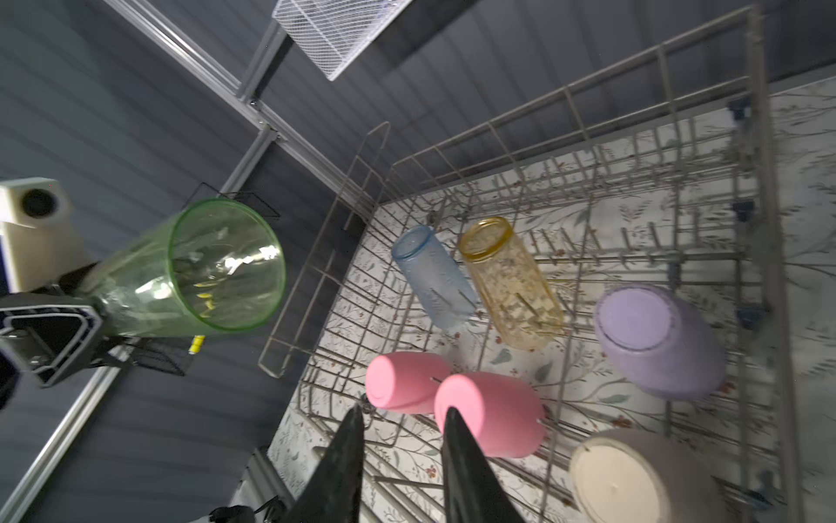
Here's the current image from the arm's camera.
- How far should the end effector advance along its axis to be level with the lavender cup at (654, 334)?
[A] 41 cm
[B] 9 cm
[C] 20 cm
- B
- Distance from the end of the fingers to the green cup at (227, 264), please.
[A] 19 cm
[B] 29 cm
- A
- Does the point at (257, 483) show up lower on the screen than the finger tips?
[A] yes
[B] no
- A
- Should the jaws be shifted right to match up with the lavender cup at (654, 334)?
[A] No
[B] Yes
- B
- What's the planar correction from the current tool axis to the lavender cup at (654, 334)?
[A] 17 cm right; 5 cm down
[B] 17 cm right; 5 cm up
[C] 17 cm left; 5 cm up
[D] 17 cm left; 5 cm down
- A
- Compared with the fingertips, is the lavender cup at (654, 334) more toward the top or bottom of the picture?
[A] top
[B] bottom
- A
